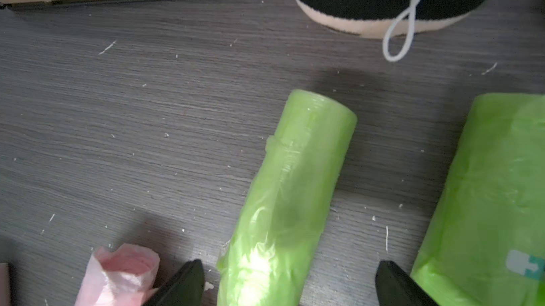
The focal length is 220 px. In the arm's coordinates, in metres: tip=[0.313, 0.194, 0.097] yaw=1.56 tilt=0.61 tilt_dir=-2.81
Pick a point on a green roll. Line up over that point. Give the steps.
Green roll: pixel (264, 265)
Spot straight below the gripper: (311, 240)
Offset right in the picture ≈ -0.026 m
Offset up in the picture ≈ -0.012 m
Picture right, in the arm's axes = (cos(yaw), sin(yaw)) = (cos(1.56), sin(1.56)) = (0.011, 1.000)
Picture up, in the arm's axes = (-sin(yaw), cos(yaw)) = (-1.000, 0.011)
Move = offset right × picture right + offset up × picture up = -0.026 × (0.011, 1.000) + (-0.012) × (-1.000, 0.011) = (0.012, -0.026) m
Goal = tip + move = (0.313, 0.194) + (0.012, -0.026) = (0.325, 0.168) m
Length of the move = √(0.012² + (-0.026)²) = 0.029 m
Lined up before the move (within 0.02 m)? 0.029 ≥ 0.02, so no
